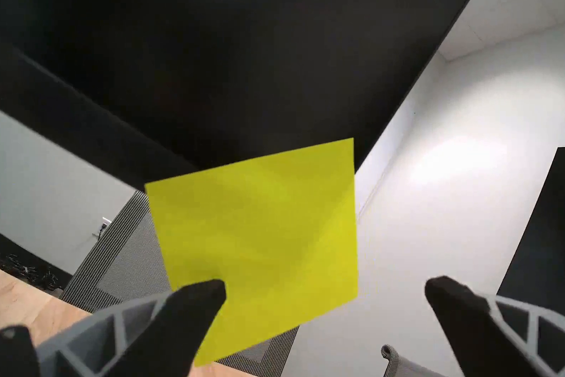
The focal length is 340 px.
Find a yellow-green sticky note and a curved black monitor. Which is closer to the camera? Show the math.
Yellow-green sticky note: pixel (265, 226), depth ~ 12.2 cm
Curved black monitor: pixel (196, 6), depth ~ 8.7 cm
Depths: 8.7 < 12.2
Answer: curved black monitor
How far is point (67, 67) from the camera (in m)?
0.075
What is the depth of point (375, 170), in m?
2.736
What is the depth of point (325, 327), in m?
2.236
